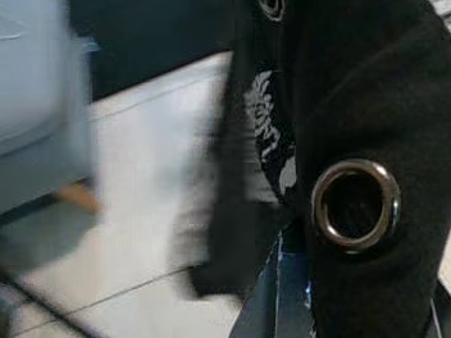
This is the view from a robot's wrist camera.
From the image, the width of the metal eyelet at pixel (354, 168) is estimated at 1.2 cm.
